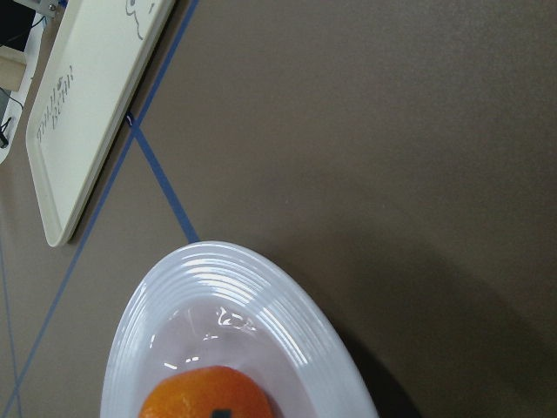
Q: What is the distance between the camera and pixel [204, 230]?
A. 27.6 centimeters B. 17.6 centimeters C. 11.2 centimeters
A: A
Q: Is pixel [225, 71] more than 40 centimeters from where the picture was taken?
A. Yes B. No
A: B
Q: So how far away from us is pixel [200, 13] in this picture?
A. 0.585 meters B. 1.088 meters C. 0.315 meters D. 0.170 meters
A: C
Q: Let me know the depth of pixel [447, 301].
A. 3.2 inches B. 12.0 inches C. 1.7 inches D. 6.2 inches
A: D
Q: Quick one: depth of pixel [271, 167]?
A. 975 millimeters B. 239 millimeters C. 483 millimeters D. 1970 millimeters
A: B
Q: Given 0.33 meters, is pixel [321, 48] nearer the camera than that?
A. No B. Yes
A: B
